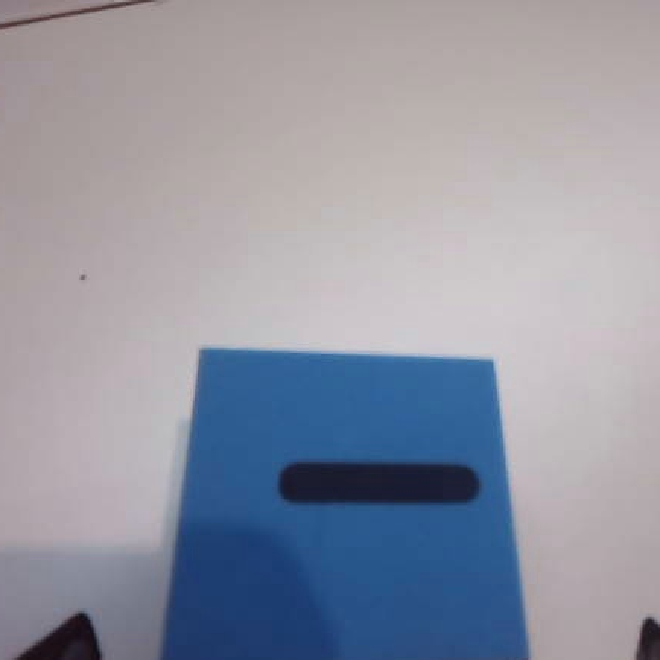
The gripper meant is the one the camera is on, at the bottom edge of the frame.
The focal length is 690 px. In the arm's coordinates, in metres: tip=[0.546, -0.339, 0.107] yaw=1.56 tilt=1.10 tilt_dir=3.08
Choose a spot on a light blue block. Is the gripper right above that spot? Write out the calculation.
Light blue block: at (342, 516)
Where the gripper would land: (363, 645)
Error right in the picture ≈ -0.004 m
Error up in the picture ≈ 0.018 m
Picture right, in the arm's axes = (cos(yaw), sin(yaw)) = (cos(1.56), sin(1.56)) = (0.011, 1.000)
Picture up, in the arm's axes = (-sin(yaw), cos(yaw)) = (-1.000, 0.011)
Move = error right × picture right + error up × picture up = -0.004 × (0.011, 1.000) + 0.018 × (-1.000, 0.011) = (-0.018, -0.004) m
New position = tip + move = (0.546, -0.339) + (-0.018, -0.004) = (0.528, -0.343) m
Length of the move = √((-0.018)² + (-0.004)²) = 0.018 m
Lined up (within 0.02 m)? 0.018 < 0.02, so yes
